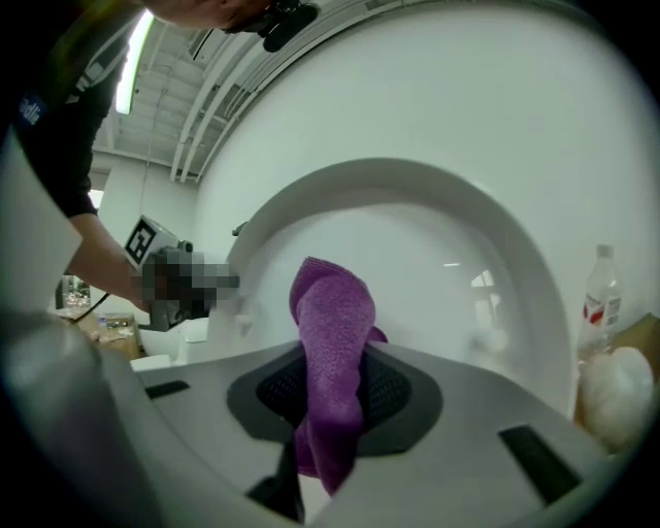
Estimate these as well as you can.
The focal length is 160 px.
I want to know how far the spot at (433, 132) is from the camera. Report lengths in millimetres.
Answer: about 280 mm
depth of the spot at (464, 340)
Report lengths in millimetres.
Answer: about 86 mm
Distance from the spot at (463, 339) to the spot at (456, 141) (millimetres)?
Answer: about 428 mm
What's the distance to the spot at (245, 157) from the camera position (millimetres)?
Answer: about 824 mm
